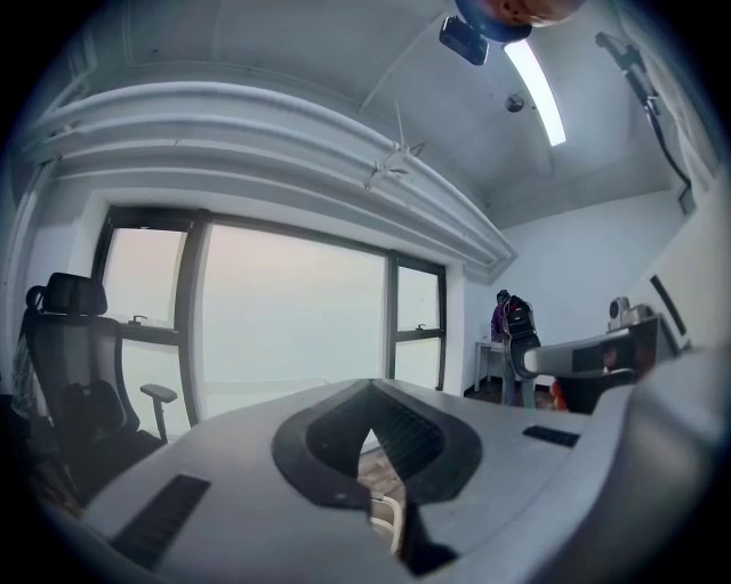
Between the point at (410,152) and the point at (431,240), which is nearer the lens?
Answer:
point at (410,152)
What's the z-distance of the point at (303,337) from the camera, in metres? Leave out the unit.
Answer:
1.30
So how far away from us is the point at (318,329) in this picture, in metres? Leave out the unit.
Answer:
1.38
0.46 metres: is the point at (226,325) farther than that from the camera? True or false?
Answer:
True
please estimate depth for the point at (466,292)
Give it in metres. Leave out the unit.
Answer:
2.05
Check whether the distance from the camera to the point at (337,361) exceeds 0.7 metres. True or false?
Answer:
True
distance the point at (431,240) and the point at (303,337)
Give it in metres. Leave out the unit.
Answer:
1.57
